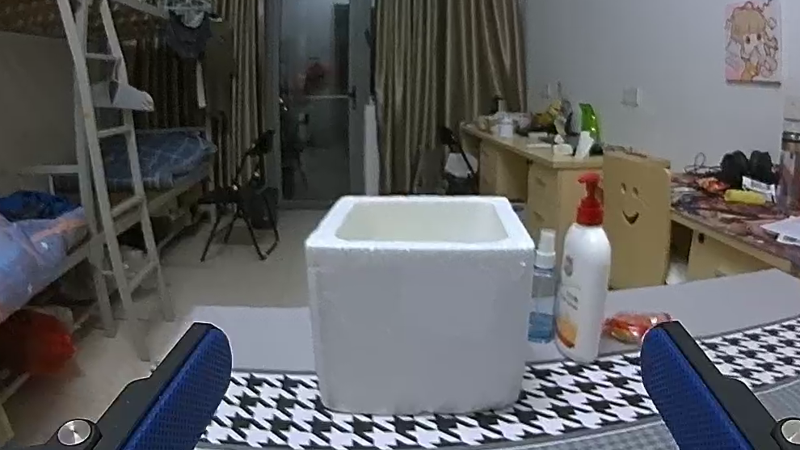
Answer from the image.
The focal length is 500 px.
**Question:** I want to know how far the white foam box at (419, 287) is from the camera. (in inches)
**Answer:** 14.8 inches

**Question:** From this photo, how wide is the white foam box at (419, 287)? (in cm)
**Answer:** 17.3 centimeters

